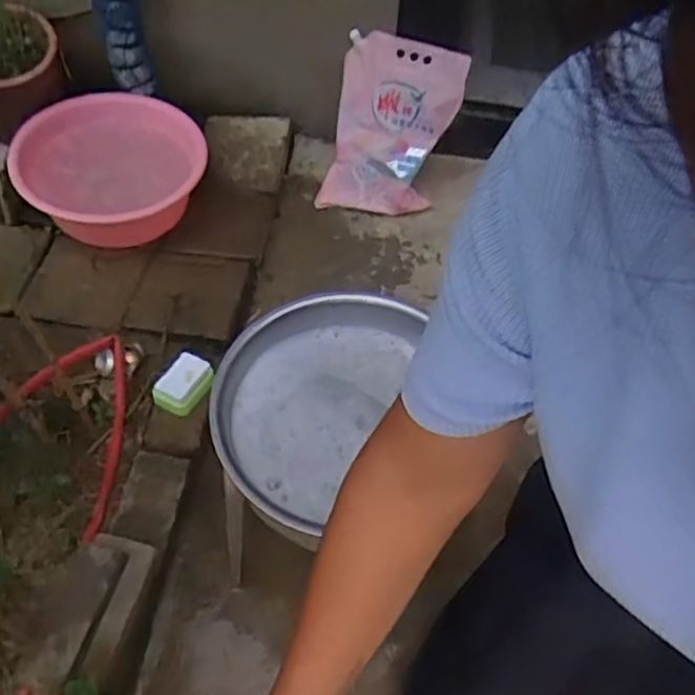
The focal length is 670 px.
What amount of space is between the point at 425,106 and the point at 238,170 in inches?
20.51

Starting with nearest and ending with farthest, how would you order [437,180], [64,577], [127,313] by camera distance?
1. [64,577]
2. [127,313]
3. [437,180]

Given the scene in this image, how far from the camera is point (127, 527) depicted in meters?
1.236

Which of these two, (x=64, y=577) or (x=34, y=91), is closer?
(x=64, y=577)

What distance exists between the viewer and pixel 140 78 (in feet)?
5.750

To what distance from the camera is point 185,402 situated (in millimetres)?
1323

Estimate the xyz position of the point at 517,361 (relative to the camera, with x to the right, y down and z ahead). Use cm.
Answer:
(8.5, 0.7, 33.7)

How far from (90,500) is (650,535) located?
1135 mm

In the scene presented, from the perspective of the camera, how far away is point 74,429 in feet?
4.343

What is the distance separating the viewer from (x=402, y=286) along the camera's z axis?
5.602ft

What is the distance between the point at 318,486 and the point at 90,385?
79.1cm

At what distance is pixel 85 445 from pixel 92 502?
4.92 inches

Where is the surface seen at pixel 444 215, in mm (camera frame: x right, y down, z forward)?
(265, -360, 1842)

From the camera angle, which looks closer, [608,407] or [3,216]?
[608,407]

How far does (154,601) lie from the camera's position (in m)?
1.196

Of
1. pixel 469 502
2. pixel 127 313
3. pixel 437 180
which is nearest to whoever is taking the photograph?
pixel 469 502

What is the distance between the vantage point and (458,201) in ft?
6.136

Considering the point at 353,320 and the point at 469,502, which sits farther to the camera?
the point at 353,320

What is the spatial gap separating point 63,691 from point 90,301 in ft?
2.861

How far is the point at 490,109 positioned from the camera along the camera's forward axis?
6.658 feet

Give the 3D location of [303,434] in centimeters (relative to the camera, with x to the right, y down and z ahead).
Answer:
(-5.8, 11.5, 89.3)

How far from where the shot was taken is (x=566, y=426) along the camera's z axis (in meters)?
0.345

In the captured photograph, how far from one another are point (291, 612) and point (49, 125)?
1.299 metres
